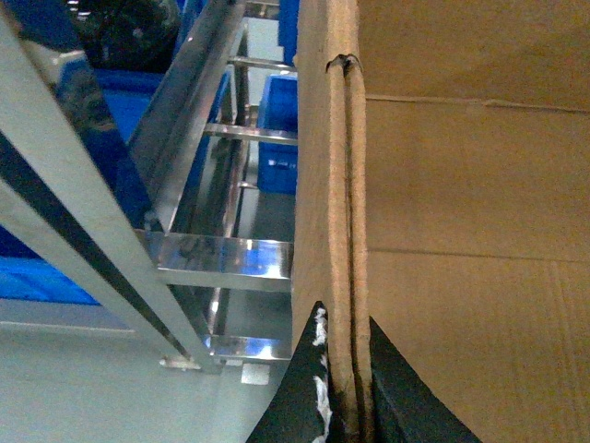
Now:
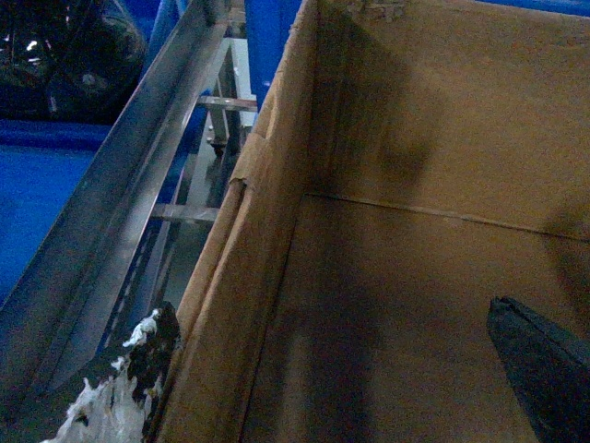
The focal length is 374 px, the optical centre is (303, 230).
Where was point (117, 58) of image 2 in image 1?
[157, 21]
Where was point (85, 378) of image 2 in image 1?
on the gripper
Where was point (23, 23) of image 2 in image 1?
out of view
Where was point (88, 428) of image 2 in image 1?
on the gripper
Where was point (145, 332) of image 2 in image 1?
on the gripper
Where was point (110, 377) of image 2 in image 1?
on the gripper
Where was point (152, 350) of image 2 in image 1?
on the gripper
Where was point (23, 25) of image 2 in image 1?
out of view
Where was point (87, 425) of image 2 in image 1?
on the gripper
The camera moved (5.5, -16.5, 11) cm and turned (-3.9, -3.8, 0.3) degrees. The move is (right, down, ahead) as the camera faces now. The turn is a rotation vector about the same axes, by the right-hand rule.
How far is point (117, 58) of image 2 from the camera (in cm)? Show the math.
Match in image 1: (157, 21)
Lens distortion: small
Corrected for the turn = (157, 21) rotated by (3.9, 3.8, -0.3) degrees = (178, -7)
Parallax in y = -7 - 58 = -65 px
Pixels from centre = -7 - 230 = -237 px
Depth = (focal length * move down - pixels from centre * move ahead) / parallax = (374 * (-16.5) - (-237) * 11) / (-65) = (-6171 - (-2607)) / (-65) = -3564 / (-65) = 54.8 cm
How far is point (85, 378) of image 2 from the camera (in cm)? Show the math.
Match in image 1: it moves with the camera, so can't triangulate
Depth by eye ~ 7.0 cm
